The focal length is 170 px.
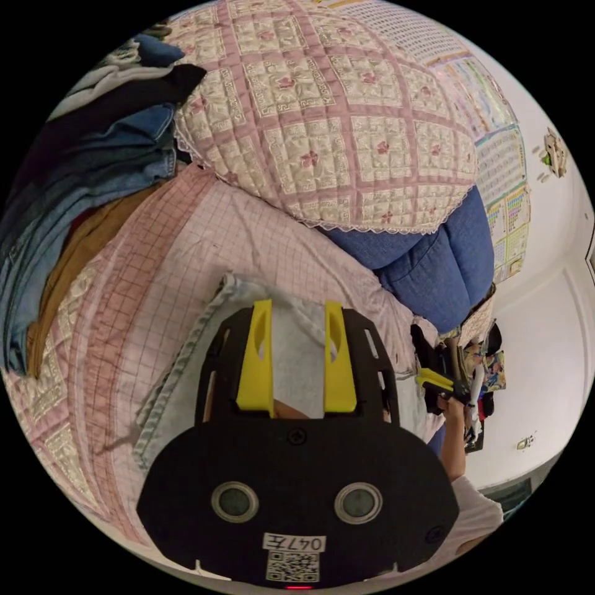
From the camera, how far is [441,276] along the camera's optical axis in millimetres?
824

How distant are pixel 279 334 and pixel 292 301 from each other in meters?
0.096

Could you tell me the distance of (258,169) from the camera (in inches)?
15.67

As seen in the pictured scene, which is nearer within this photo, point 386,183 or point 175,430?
point 175,430

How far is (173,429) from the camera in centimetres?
19.0

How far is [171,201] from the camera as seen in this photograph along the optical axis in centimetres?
30.2

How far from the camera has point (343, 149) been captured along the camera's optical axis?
1.181 feet

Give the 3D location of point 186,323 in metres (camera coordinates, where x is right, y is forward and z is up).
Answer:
(-0.206, 0.275, -0.035)

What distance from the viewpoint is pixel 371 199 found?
0.479 m

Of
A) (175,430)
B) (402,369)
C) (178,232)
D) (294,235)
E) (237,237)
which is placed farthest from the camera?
(402,369)

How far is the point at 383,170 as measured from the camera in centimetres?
40.7

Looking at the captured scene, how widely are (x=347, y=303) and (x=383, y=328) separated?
26.2cm

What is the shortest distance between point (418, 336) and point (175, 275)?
4.145 ft

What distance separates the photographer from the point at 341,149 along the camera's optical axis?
14.10 inches

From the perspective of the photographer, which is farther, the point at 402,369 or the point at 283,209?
the point at 402,369

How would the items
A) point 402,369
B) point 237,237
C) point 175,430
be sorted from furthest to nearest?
point 402,369, point 237,237, point 175,430

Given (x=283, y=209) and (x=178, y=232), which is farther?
(x=283, y=209)

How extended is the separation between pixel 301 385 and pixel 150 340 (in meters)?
0.319

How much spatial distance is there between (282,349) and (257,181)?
0.475 metres

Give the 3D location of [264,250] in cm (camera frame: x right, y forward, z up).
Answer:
(-9.5, 43.7, 13.8)

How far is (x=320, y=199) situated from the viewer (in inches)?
18.95

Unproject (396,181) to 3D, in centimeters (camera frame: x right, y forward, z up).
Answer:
(31.2, 43.2, 39.7)

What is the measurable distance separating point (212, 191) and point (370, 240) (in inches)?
22.78
